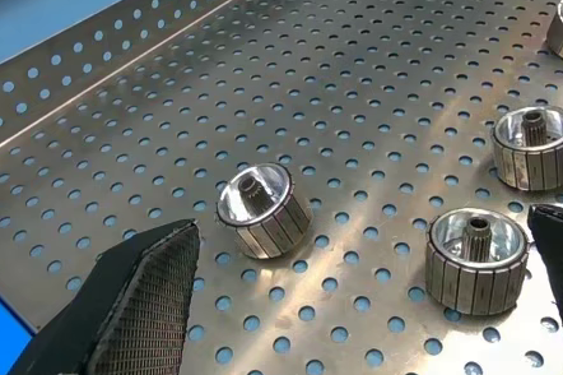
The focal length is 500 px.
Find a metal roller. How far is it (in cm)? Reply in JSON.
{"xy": [475, 246], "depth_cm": 18.1}
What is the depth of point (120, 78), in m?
0.323
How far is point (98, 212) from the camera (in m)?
0.245
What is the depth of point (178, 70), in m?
0.321
